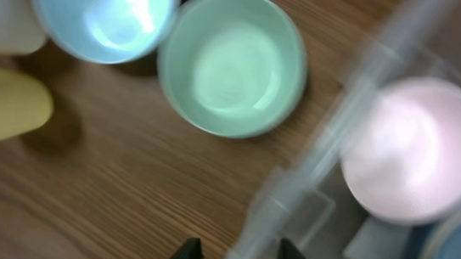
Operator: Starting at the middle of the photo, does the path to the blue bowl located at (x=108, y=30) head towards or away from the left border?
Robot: Towards
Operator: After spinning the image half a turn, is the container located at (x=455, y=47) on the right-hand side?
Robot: No
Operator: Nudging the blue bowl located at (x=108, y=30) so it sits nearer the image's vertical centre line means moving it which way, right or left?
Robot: Right
